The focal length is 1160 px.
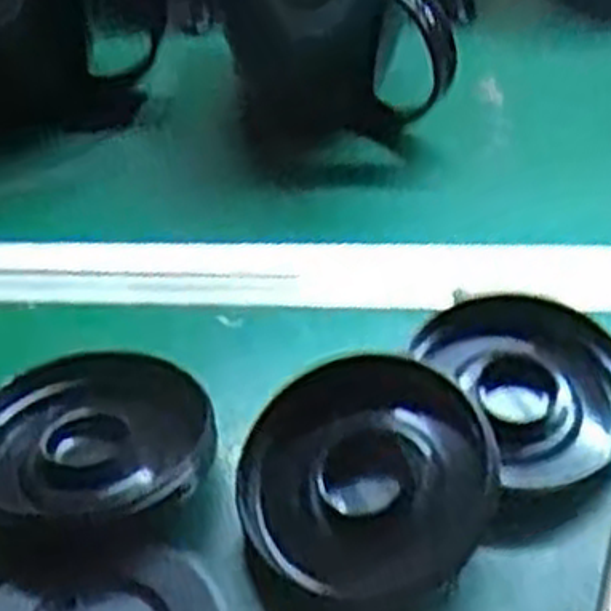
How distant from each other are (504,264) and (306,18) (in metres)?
0.194

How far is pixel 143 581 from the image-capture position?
20.84 inches

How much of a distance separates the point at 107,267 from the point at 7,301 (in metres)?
0.061

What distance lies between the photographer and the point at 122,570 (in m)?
0.539

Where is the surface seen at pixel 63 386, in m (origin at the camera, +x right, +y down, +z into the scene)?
(-0.126, 0.042, 0.606)

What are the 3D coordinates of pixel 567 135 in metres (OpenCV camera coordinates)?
(0.176, -0.114, 0.775)

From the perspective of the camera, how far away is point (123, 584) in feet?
1.750

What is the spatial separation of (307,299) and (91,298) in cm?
12.5

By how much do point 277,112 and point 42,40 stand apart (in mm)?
187

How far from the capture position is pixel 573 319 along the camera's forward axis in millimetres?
625

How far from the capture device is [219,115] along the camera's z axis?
2.462 feet

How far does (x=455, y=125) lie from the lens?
72.7 cm

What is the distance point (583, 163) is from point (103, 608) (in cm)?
43.7

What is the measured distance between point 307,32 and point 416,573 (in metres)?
0.345

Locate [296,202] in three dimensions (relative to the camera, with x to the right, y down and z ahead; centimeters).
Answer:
(-0.5, -6.4, 72.5)

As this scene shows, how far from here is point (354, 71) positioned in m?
0.734

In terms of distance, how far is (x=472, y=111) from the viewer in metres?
0.737

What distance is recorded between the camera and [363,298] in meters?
0.655
